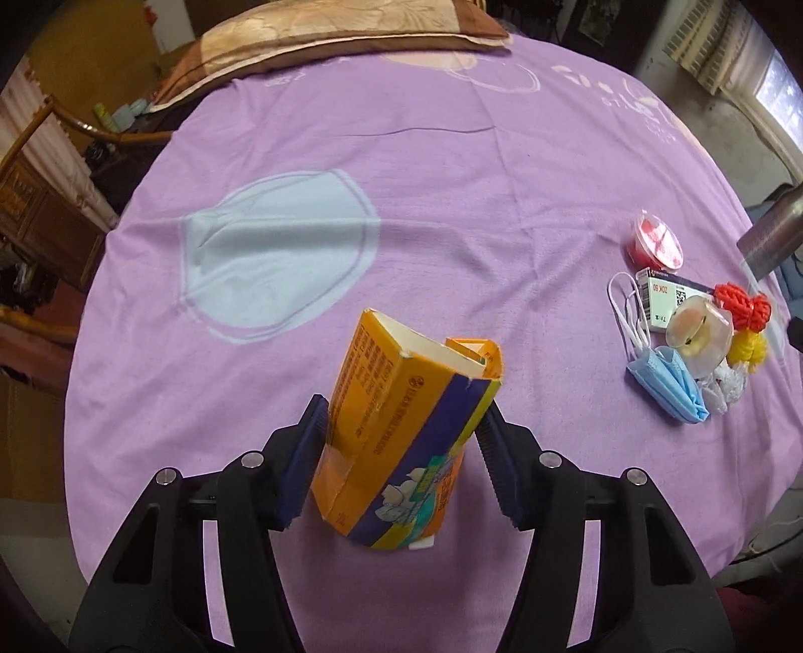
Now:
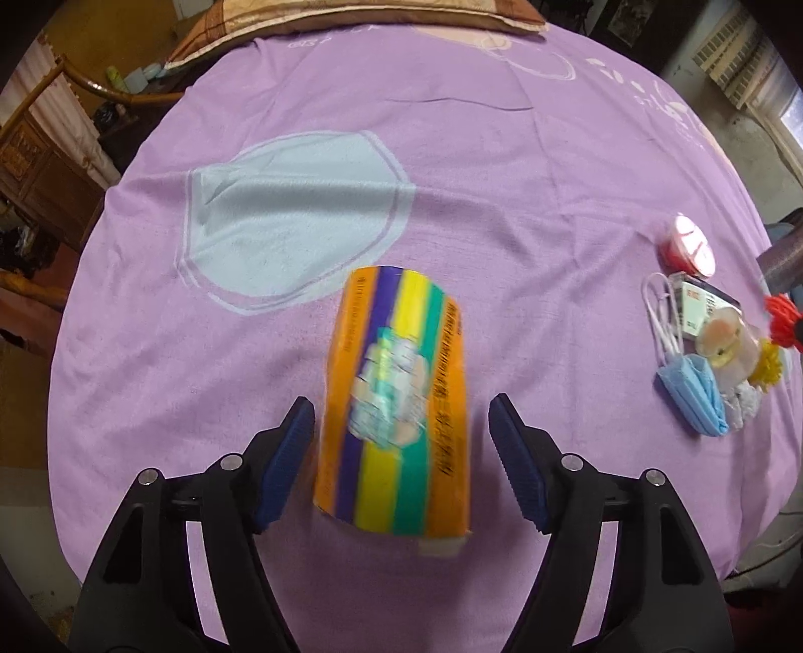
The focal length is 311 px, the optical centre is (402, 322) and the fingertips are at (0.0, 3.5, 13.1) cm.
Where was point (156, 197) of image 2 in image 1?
[153, 241]
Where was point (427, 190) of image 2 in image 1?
[392, 221]
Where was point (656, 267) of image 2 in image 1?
[622, 267]
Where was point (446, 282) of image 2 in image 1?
[412, 304]
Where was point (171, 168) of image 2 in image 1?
[165, 213]
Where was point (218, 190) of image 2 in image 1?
[208, 234]
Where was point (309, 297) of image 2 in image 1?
[294, 325]
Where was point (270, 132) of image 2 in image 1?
[251, 175]
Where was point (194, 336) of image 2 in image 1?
[197, 365]
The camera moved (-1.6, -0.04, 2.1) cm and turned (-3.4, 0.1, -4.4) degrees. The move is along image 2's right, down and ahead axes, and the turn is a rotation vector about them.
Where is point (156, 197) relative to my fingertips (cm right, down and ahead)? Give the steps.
Same point in image 1: (153, 241)
Lens distortion: too large to triangulate
Depth by eye ~ 16.3 cm
Right of the camera ~ -18.5 cm
Down from the camera ~ -9.4 cm
Offset = (right, down, depth) - fingertips = (-18.5, -9.4, 16.3) - (0.0, 3.5, 13.1) = (-18.5, -12.9, 3.2) cm
Between the fingers? no
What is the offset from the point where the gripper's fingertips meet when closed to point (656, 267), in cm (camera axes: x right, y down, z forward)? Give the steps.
Same point in image 1: (622, 267)
Lens distortion: too large to triangulate
Depth by eye ~ 17.5 cm
Right of the camera ~ 19.3 cm
Down from the camera ~ -4.2 cm
Offset = (right, down, depth) - fingertips = (19.3, -4.2, 17.5) - (0.0, 3.5, 13.1) = (19.3, -7.7, 4.4) cm
Between the fingers? no
